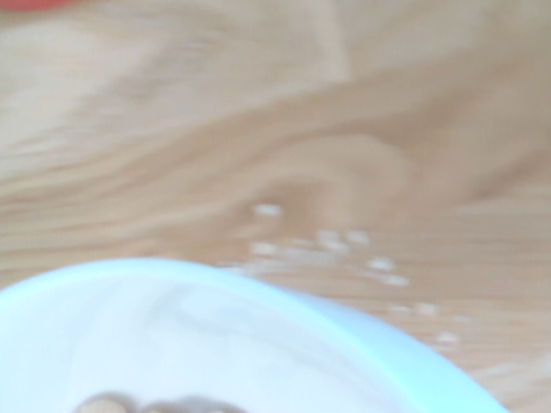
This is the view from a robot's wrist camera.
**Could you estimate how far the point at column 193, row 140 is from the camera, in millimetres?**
Looks like 314 mm.

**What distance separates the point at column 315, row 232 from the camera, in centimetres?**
29.7 cm, roughly.

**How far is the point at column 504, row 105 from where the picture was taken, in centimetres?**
That's 29.1 cm.

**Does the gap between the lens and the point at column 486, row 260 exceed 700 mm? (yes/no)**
No

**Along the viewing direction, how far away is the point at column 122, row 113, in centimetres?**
Depth: 32.2 cm.

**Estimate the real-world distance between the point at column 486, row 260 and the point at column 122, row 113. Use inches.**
~5.1 in

